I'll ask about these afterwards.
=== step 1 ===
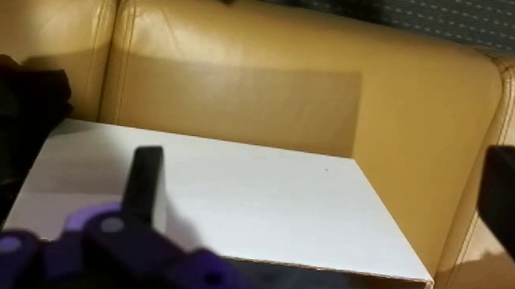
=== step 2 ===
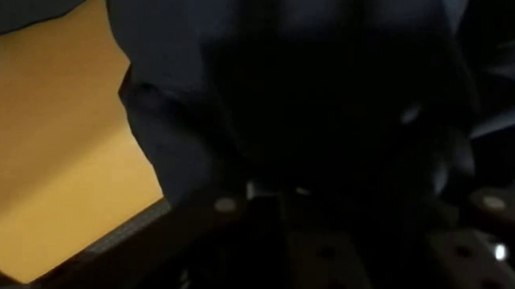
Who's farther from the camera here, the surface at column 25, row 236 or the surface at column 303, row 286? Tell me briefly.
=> the surface at column 25, row 236
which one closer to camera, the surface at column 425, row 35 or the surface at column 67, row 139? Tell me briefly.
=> The surface at column 425, row 35 sits closer.
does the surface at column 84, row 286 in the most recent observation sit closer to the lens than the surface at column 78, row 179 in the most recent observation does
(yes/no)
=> Yes
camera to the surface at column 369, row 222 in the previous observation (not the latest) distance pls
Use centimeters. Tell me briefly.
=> Roughly 65.5 cm from the viewpoint.
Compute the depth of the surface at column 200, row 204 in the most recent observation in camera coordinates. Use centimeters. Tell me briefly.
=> About 12.1 cm from the camera.
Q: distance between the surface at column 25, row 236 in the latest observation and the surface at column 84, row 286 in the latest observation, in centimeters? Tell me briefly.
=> The distance is about 77.1 cm.
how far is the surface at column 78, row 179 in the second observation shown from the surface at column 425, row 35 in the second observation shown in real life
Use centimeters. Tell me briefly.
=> approx 66.9 cm
